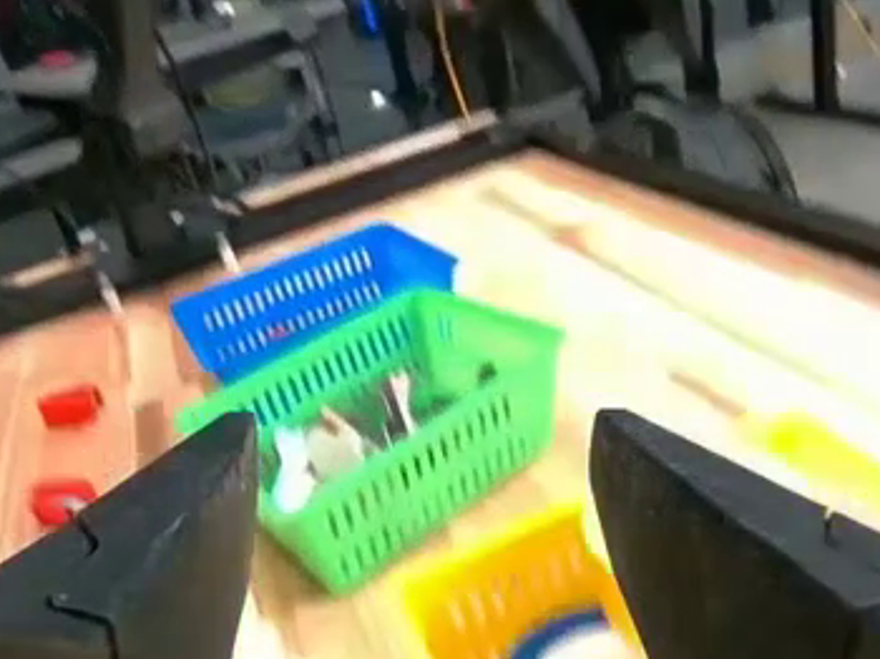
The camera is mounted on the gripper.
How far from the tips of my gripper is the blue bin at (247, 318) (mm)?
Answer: About 423 millimeters
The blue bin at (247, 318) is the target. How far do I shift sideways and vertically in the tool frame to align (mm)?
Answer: 83 millimeters to the left, then 137 millimeters down
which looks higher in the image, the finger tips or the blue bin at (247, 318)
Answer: The blue bin at (247, 318)
